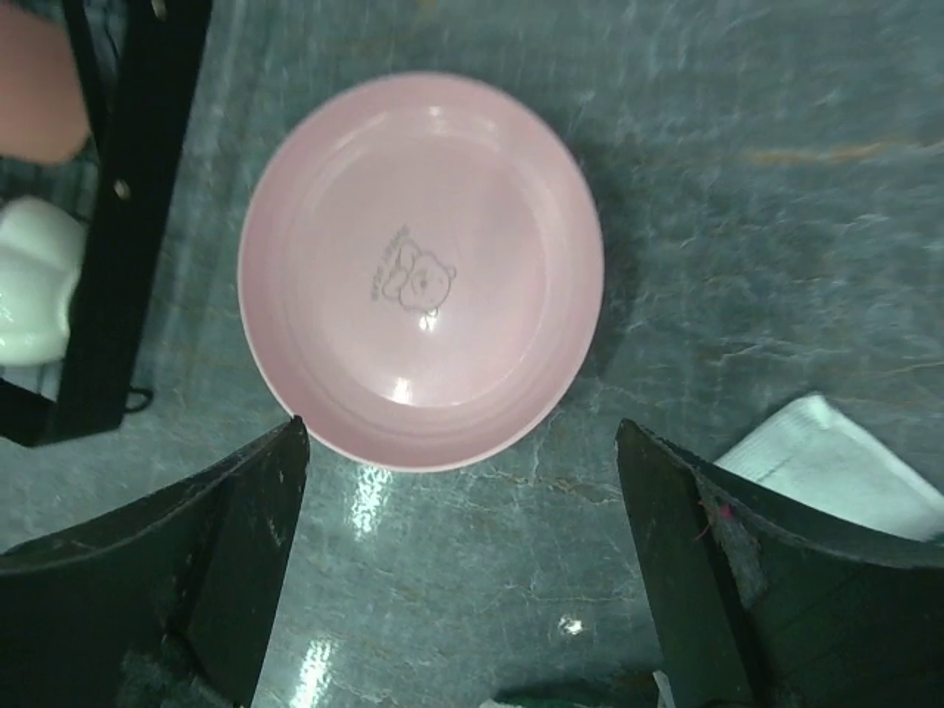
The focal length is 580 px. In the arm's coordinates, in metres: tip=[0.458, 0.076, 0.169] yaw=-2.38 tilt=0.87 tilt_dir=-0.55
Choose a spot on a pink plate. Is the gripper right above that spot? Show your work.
Pink plate: at (421, 251)
Spot straight below the gripper: (545, 388)
Error right in the picture: about -0.070 m
Error up in the picture: about 0.072 m
Picture right, in the arm's axes = (cos(yaw), sin(yaw)) = (cos(-2.38), sin(-2.38)) = (-0.724, -0.690)
Picture up, in the arm's axes = (-sin(yaw), cos(yaw)) = (0.690, -0.724)
Move = error right * picture right + error up * picture up = -0.070 * (-0.724, -0.690) + 0.072 * (0.690, -0.724) = (0.100, -0.004) m
Target = tip + move = (0.458, 0.076) + (0.100, -0.004) = (0.558, 0.072) m
Distance to move = sqrt(0.100^2 + (-0.004)^2) = 0.100 m
Lined up (within 0.02 m)? 0.100 >= 0.02, so no
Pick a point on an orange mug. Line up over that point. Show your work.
Orange mug: at (44, 121)
Spot straight below the gripper: (545, 388)
Error right in the picture: about -0.282 m
Error up in the picture: about 0.151 m
Picture right, in the arm's axes = (cos(yaw), sin(yaw)) = (cos(-2.38), sin(-2.38)) = (-0.724, -0.690)
Picture up, in the arm's axes = (-sin(yaw), cos(yaw)) = (0.690, -0.724)
Move = error right * picture right + error up * picture up = -0.282 * (-0.724, -0.690) + 0.151 * (0.690, -0.724) = (0.308, 0.085) m
Target = tip + move = (0.458, 0.076) + (0.308, 0.085) = (0.766, 0.161) m
Distance to move = sqrt(0.308^2 + 0.085^2) = 0.320 m
Lined up before the move (within 0.02 m)? 0.320 >= 0.02, so no
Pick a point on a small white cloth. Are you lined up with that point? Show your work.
Small white cloth: at (811, 456)
Spot straight below the gripper: (545, 388)
Error right in the picture: about 0.118 m
Error up in the picture: about -0.030 m
Picture right, in the arm's axes = (cos(yaw), sin(yaw)) = (cos(-2.38), sin(-2.38)) = (-0.724, -0.690)
Picture up, in the arm's axes = (-sin(yaw), cos(yaw)) = (0.690, -0.724)
Move = error right * picture right + error up * picture up = 0.118 * (-0.724, -0.690) + (-0.030) * (0.690, -0.724) = (-0.106, -0.060) m
Target = tip + move = (0.458, 0.076) + (-0.106, -0.060) = (0.352, 0.016) m
Distance to move = sqrt((-0.106)^2 + (-0.060)^2) = 0.122 m
Lined up (within 0.02 m)? 0.122 >= 0.02, so no
